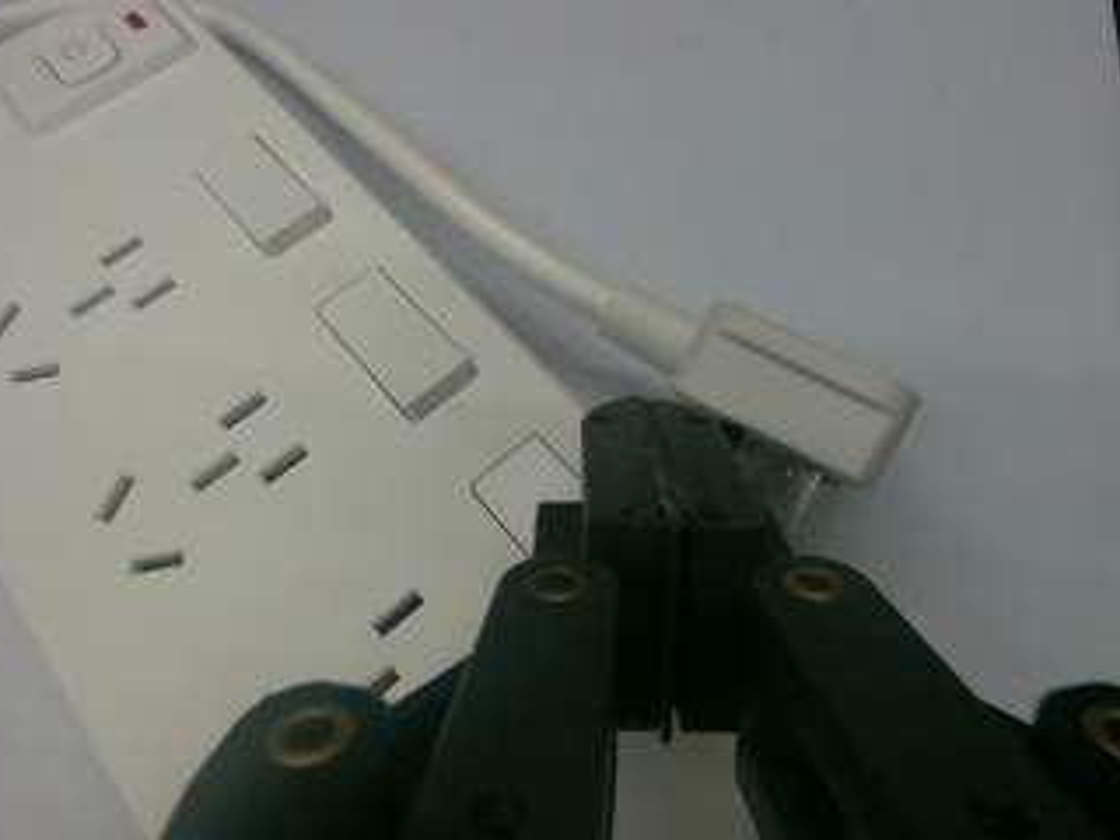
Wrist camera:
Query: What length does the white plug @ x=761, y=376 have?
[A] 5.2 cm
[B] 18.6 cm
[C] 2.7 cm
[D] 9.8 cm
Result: A
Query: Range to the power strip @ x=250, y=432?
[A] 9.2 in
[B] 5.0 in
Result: B
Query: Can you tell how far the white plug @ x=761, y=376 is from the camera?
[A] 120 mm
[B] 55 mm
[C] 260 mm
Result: A
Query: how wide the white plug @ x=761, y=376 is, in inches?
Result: 0.6 in
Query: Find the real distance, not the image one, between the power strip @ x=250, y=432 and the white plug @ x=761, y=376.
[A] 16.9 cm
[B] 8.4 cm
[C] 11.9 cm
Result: B
